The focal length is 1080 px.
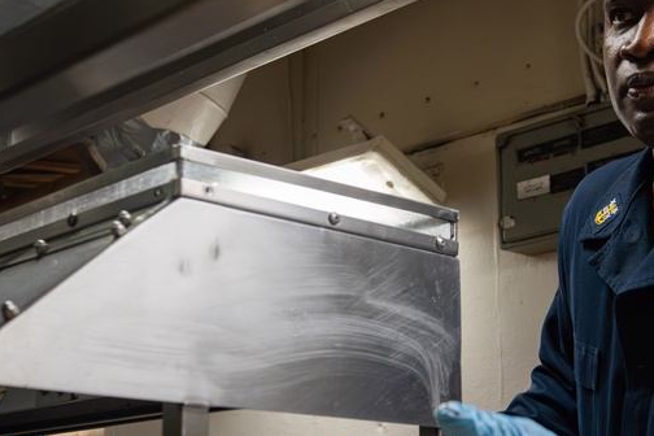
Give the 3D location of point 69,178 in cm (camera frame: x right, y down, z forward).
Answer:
(-115, -18, 487)

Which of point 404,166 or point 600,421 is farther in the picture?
point 404,166

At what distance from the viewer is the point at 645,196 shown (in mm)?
1815

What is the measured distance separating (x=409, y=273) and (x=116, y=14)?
1.44 feet

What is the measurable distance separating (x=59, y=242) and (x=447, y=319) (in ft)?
1.53

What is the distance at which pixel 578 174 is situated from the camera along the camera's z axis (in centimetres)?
329

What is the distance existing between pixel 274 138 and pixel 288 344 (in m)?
3.41

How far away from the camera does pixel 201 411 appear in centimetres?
103

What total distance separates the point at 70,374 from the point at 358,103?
11.1 feet

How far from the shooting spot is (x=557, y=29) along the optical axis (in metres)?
3.57

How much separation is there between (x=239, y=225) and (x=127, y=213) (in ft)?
0.37

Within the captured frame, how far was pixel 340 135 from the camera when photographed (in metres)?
4.31

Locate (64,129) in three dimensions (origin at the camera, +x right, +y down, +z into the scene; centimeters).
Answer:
(-36, -12, 150)

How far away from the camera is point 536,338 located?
3.36 meters

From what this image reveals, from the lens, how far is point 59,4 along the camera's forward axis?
1.23m

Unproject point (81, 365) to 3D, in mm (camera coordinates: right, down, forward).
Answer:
(-219, 131, 959)

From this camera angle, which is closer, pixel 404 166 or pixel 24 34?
pixel 24 34

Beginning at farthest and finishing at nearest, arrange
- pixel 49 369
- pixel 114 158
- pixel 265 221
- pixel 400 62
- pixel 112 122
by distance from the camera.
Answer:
1. pixel 400 62
2. pixel 114 158
3. pixel 112 122
4. pixel 265 221
5. pixel 49 369

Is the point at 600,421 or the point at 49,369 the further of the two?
the point at 600,421

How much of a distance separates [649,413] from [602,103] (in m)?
1.87

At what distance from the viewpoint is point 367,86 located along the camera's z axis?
423cm

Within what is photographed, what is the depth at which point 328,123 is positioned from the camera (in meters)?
4.37

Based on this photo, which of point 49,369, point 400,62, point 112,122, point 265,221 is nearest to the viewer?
point 49,369
